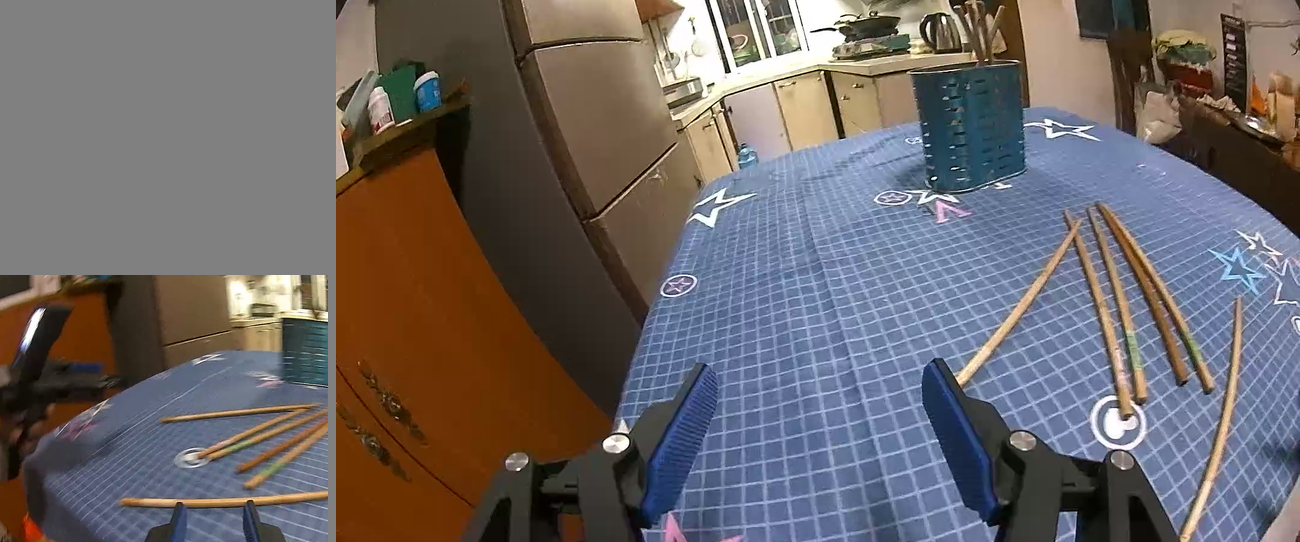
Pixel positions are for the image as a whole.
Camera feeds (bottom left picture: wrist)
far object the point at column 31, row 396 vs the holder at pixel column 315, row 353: The holder at pixel column 315, row 353.
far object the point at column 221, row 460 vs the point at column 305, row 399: The point at column 305, row 399.
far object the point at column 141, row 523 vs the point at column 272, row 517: The point at column 141, row 523.
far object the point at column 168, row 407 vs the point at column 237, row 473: The point at column 168, row 407.
